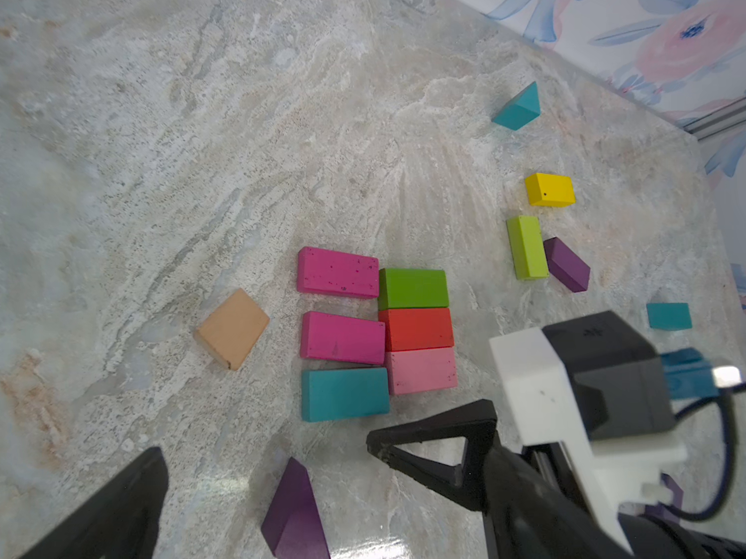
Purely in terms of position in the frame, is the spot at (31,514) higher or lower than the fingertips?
lower
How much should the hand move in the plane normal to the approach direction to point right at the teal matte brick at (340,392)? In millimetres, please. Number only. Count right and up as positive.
[8, -81]
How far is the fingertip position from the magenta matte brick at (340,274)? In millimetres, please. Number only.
152
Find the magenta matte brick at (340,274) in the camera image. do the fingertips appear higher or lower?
lower
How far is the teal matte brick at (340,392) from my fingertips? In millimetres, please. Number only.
130
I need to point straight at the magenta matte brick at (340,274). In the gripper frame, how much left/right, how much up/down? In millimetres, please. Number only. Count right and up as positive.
[9, -23]
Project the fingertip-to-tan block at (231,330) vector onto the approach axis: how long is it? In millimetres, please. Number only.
91
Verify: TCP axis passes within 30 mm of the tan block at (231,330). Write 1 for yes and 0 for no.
0
